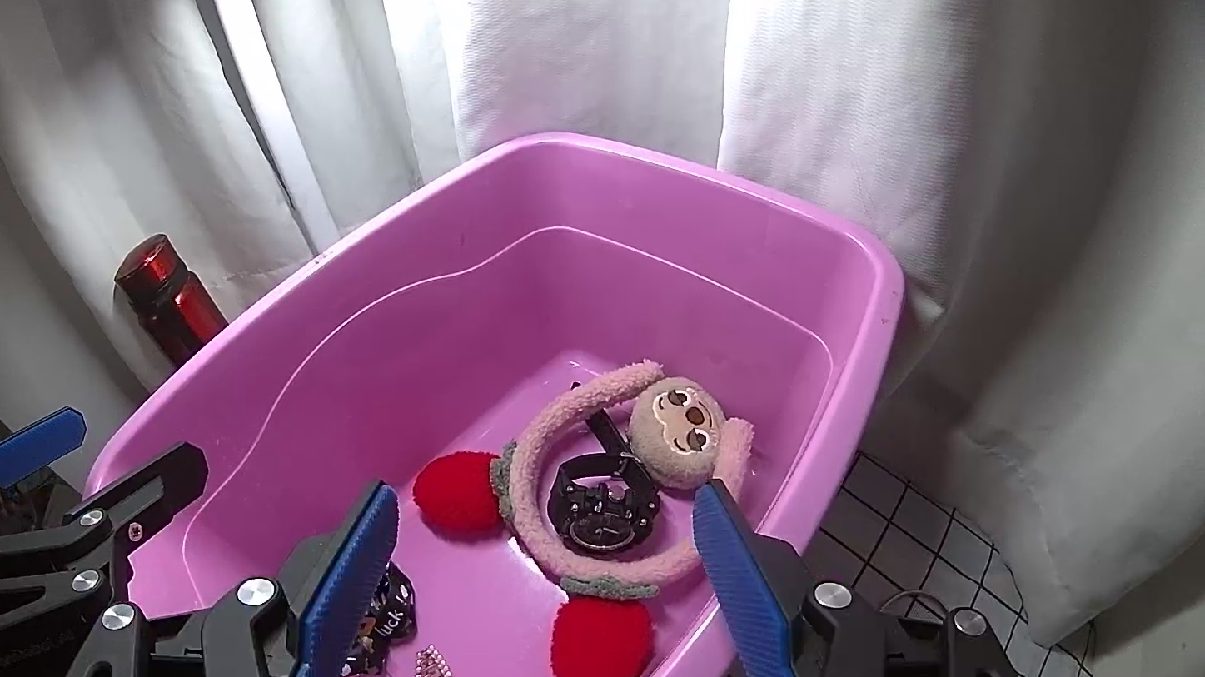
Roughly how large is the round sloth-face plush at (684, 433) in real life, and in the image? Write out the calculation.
True span ≈ 6.1 cm
Endpoints: (630, 422), (719, 441)
Span in the image = √((719 − 630)² + (441 − 422)²) = 91 px
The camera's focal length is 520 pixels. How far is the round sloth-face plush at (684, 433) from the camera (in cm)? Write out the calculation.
Depth = focal length × true span ÷ span in the image = 520 × 6.1 ÷ 91 = 34.9 cm
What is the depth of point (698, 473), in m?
0.315
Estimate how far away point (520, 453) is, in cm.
33.4
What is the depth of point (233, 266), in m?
0.472
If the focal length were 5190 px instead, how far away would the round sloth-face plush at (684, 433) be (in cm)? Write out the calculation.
Depth = focal length × true span ÷ span in the image = 5190 × 6.1 ÷ 91 = 347.9 cm
